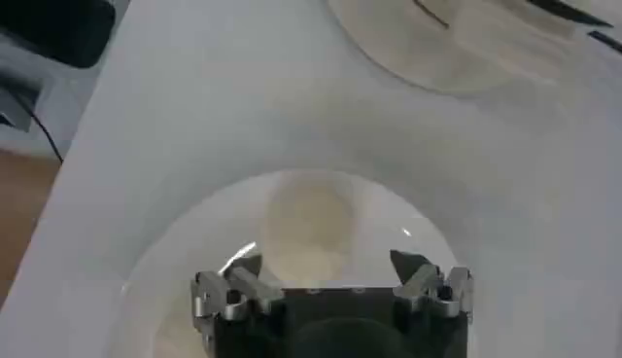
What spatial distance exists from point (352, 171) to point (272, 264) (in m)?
0.111

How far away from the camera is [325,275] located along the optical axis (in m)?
0.287

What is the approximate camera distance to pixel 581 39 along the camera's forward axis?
38.5cm

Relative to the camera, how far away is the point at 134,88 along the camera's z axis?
0.868 ft

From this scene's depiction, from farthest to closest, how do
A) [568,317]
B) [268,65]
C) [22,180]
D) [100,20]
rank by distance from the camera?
[22,180], [100,20], [568,317], [268,65]

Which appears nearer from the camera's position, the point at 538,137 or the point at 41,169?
the point at 538,137

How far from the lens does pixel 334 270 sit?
0.289 metres

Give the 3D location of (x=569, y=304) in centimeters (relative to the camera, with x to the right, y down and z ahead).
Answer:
(28.1, 13.2, 35.3)

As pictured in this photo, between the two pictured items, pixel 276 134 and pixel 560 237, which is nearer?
pixel 276 134

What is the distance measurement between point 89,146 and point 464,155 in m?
0.346

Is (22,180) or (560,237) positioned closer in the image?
(560,237)

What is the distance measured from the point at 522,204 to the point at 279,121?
27.6 cm

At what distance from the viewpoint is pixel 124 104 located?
0.262 meters

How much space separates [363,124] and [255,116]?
0.104 metres

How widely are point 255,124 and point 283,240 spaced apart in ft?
0.347

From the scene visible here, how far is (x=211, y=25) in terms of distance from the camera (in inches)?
11.15

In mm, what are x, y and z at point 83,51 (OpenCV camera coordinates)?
(-522, -302, 717)

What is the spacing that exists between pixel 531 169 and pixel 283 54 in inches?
11.55

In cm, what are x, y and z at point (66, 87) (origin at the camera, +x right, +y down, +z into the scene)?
(-56.9, -22.5, 72.9)

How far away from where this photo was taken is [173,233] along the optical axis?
247mm

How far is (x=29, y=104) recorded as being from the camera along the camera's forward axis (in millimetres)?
715

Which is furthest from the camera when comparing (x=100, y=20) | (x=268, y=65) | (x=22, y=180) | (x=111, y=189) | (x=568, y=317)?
(x=22, y=180)

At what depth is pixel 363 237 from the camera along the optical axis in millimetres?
292
